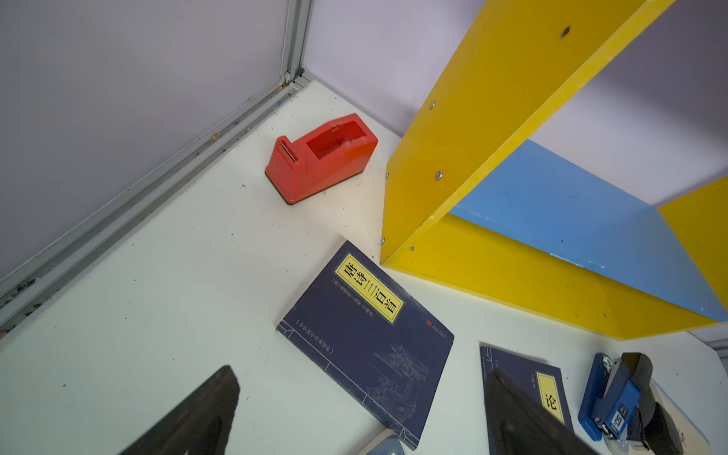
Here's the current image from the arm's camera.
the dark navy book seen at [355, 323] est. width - 0.19 m
